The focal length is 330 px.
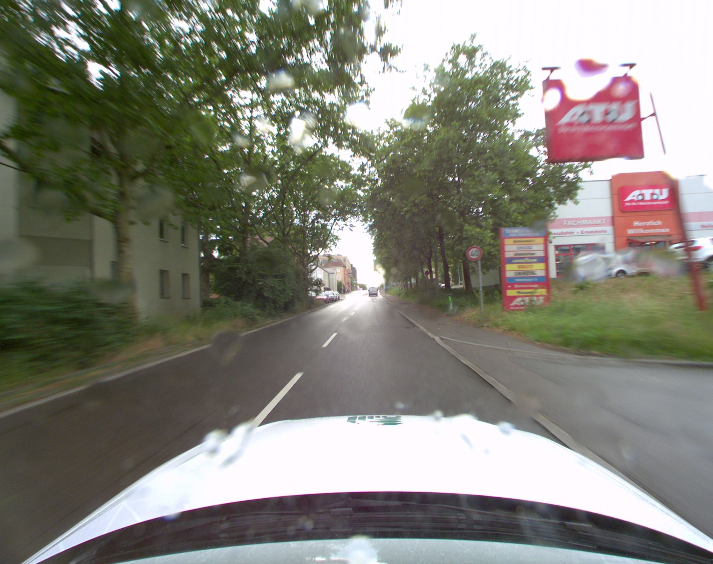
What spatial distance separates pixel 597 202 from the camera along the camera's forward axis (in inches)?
1000

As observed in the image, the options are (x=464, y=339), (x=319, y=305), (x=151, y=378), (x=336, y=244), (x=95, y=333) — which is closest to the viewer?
(x=151, y=378)

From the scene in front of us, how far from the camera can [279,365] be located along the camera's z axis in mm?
6959

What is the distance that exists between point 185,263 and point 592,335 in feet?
70.0

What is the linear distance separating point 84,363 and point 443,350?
24.7ft

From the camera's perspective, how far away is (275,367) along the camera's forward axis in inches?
262

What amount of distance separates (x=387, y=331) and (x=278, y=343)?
4.18 metres

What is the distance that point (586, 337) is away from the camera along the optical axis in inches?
290

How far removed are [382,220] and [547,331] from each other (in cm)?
2339

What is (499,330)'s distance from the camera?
1043 cm

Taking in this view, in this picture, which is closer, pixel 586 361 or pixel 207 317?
pixel 586 361

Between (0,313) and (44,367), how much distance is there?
3.43ft

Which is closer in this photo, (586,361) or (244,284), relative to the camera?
(586,361)

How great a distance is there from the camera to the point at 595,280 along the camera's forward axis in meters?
19.0

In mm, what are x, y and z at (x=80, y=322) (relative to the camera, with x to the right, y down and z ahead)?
(-5225, 758, 6515)

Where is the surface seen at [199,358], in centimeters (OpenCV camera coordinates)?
(-372, 179, 801)

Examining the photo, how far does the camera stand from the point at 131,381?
6.03 metres

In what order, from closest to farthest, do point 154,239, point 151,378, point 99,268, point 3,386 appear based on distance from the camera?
1. point 3,386
2. point 151,378
3. point 99,268
4. point 154,239

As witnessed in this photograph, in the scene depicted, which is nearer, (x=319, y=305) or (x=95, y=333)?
(x=95, y=333)

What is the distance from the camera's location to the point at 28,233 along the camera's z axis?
12323 millimetres

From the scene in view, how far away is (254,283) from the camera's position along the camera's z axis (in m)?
16.6

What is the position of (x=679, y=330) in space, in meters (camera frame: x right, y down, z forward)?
(6.86, 1.02, 6.73)

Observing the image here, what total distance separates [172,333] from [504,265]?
39.7 ft
